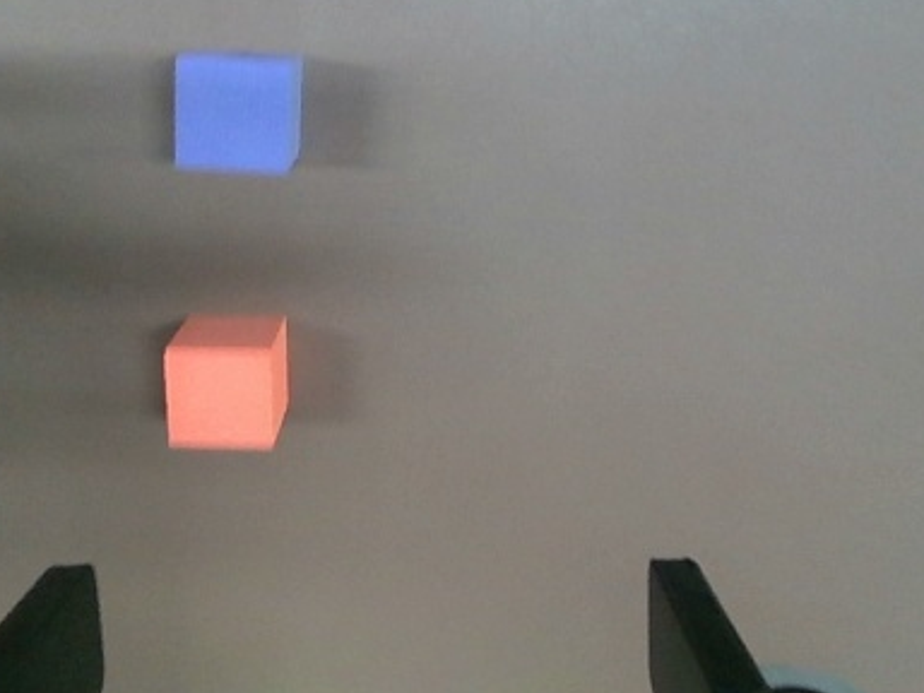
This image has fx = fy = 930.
Prompt: Is the straight-line separation between the orange block seen at (x=224, y=362) and the gripper's fingertips at most 200 millimetres? Answer yes or no.
Response: no

Prompt: How must the orange block seen at (x=224, y=362) translate in the camera frame (left/right, up/down, forward/back) to arrive where the blue block seen at (x=234, y=102) is? I need it in mm.
Response: 14 millimetres right, 144 millimetres up and 37 millimetres back

